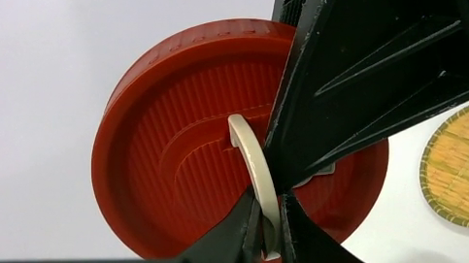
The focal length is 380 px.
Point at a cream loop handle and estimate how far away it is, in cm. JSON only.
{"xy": [251, 151], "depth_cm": 12.8}
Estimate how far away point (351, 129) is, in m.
0.13
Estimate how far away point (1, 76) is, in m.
0.47
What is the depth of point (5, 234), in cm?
47.8
